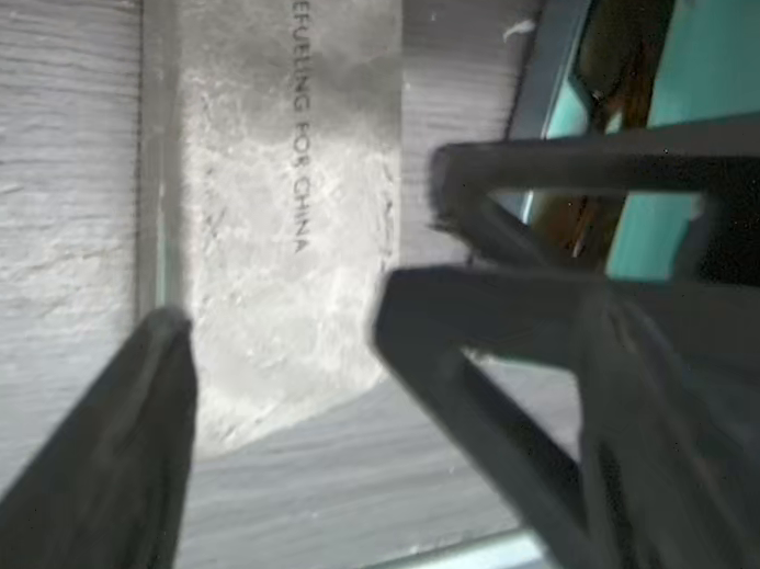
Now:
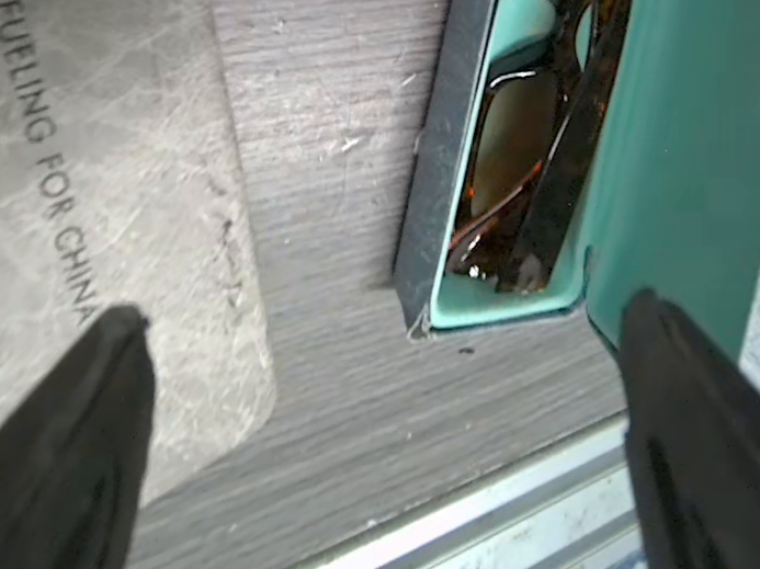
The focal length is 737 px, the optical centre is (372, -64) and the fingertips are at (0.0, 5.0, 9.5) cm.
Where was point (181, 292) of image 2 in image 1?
[355, 247]
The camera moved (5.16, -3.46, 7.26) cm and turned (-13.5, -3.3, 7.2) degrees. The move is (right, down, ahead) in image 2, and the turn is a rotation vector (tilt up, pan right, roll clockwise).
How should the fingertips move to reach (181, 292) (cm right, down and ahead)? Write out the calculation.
Match in image 1: (355, 247)
Lens distortion: small
Without the rotation = (355, 247) rotated by (13.5, 3.3, -7.2) degrees = (423, 56)
Shift in x = 423 - 181 = 242 px
Pixels from centre = 423 - 372 = 51 px
Depth = (focal length * move right - pixels from centre * move ahead) / shift = (737 * 5.16 - 51 * 7.26) / 242 = (3802.92 - 370.26) / 242 = 3432.66 / 242 = 14.2 cm
Right of the camera ≈ -3.7 cm
Down from the camera ≈ 6.4 cm
From the fingertips = (right, down, depth) - fingertips = (-3.7, 6.4, 14.2) - (0.0, 5.0, 9.5) = (-3.7, 1.4, 4.7) cm
Is that point where the fingertips would close? no
